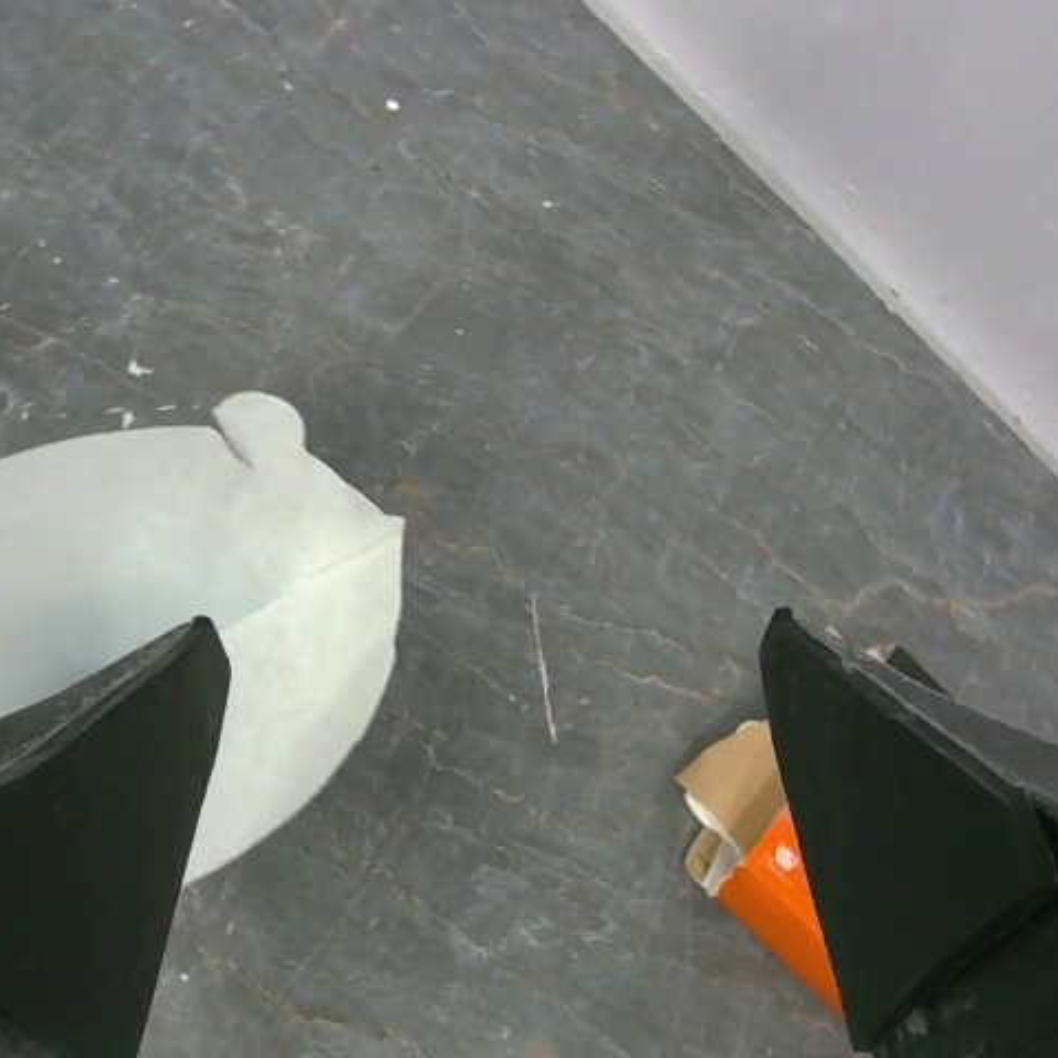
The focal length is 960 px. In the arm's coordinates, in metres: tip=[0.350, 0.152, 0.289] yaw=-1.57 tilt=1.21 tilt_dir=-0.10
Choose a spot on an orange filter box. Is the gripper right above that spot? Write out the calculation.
Orange filter box: at (743, 865)
Going straight down, the gripper lands at: (323, 765)
Error right in the image ≈ 0.166 m
Error up in the image ≈ -0.039 m
Image right, in the arm's axes = (cos(yaw), sin(yaw)) = (cos(-1.57), sin(-1.57)) = (0.001, -1.000)
Image up, in the arm's axes = (-sin(yaw), cos(yaw)) = (1.000, 0.001)
Move = error right × image right + error up × image up = 0.166 × (0.001, -1.000) + (-0.039) × (1.000, 0.001) = (-0.039, -0.166) m
Goal = tip + move = (0.350, 0.152) + (-0.039, -0.166) = (0.311, -0.014) m
Length of the move = √((-0.039)² + (-0.166)²) = 0.171 m
Lined up (within 0.02 m)? 0.171 ≥ 0.02, so no
